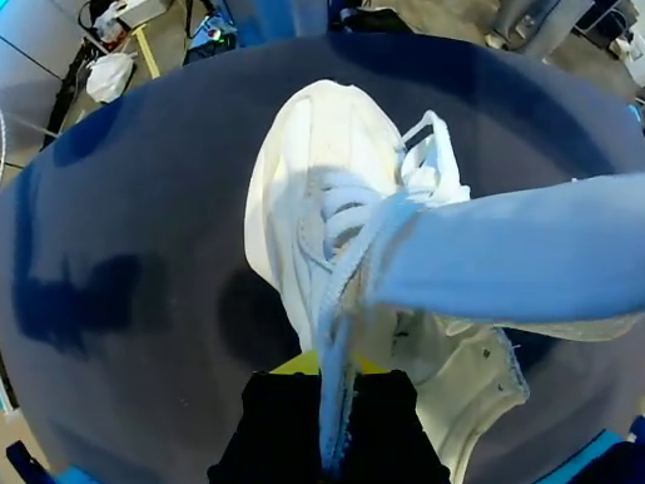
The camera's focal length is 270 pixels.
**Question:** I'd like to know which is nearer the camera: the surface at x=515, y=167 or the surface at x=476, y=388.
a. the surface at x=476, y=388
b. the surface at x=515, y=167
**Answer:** a. the surface at x=476, y=388

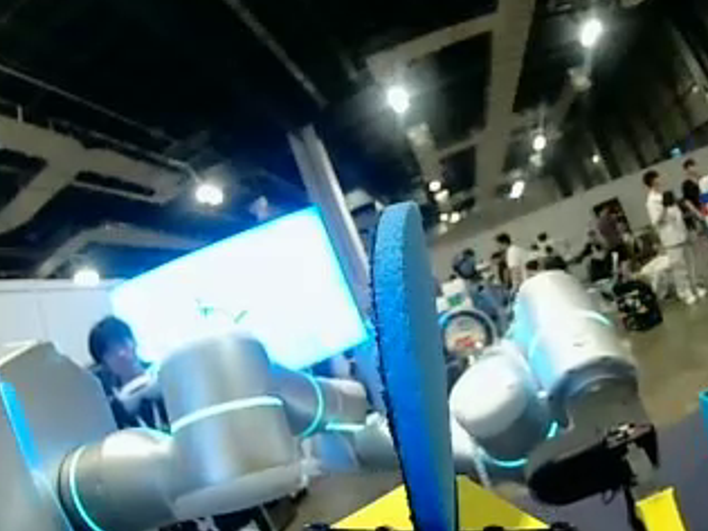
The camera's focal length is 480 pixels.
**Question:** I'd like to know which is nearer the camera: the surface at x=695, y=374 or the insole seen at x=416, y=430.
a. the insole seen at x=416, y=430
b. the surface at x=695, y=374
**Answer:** a. the insole seen at x=416, y=430

